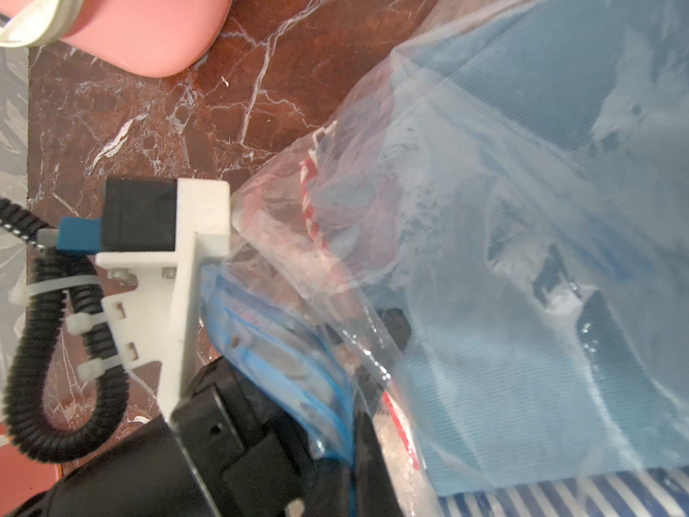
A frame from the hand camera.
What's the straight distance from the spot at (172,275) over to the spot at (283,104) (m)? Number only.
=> 0.168
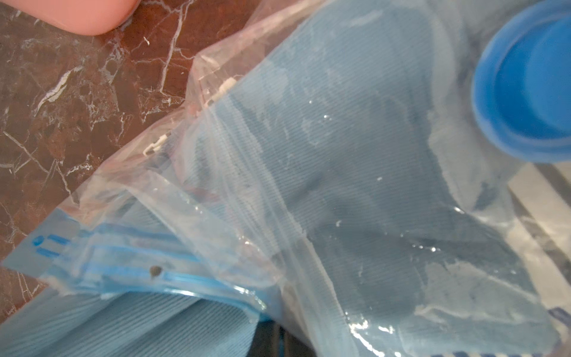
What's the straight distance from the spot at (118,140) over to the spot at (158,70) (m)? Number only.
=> 0.092
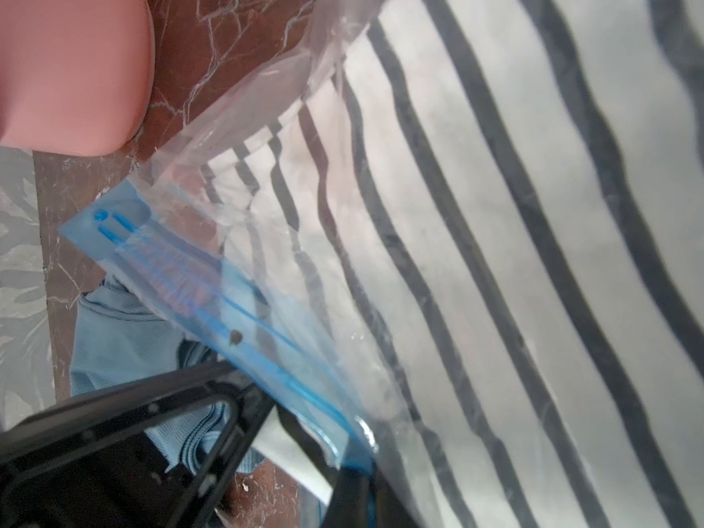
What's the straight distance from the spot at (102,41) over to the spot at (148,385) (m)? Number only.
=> 0.267
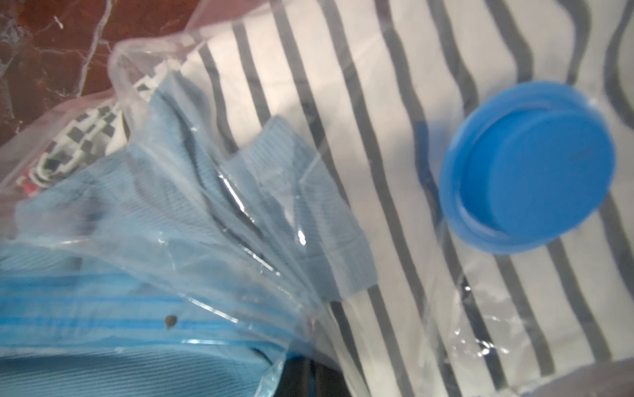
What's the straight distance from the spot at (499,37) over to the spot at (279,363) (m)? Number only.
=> 0.159
